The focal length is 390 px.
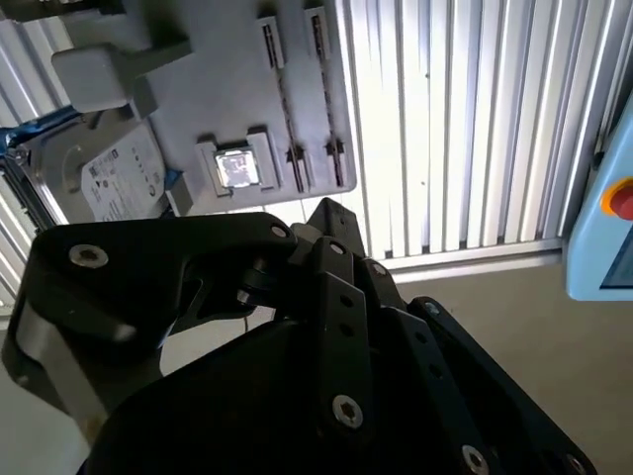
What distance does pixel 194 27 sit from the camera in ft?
0.98

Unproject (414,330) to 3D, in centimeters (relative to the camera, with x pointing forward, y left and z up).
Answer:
(9.4, -2.4, -2.2)

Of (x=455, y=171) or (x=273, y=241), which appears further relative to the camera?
(x=455, y=171)

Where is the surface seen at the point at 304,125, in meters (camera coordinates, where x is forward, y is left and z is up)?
(0.340, 0.010, 0.097)

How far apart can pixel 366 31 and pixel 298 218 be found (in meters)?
0.18

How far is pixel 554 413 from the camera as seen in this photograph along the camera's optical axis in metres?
0.59

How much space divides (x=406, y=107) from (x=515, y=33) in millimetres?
99

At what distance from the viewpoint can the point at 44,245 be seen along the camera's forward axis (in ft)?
0.23

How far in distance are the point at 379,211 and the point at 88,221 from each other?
0.843 ft

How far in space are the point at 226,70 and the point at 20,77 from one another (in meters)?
0.18

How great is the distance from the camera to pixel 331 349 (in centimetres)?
7.5

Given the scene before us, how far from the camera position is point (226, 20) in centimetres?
29.7

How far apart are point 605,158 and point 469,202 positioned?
116 mm

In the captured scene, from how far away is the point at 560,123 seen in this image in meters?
0.35

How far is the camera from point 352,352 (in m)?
0.08

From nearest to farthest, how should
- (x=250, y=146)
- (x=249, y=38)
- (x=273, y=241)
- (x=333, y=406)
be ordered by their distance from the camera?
1. (x=333, y=406)
2. (x=273, y=241)
3. (x=249, y=38)
4. (x=250, y=146)

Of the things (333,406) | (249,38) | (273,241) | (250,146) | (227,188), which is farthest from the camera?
(227,188)

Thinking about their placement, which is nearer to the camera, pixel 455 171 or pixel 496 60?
pixel 496 60

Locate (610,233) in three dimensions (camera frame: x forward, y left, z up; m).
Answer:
(0.362, -0.276, 0.003)

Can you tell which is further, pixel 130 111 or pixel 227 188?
pixel 227 188

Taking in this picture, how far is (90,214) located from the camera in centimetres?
24.8

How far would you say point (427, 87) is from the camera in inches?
13.02

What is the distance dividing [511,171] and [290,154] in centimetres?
21.3
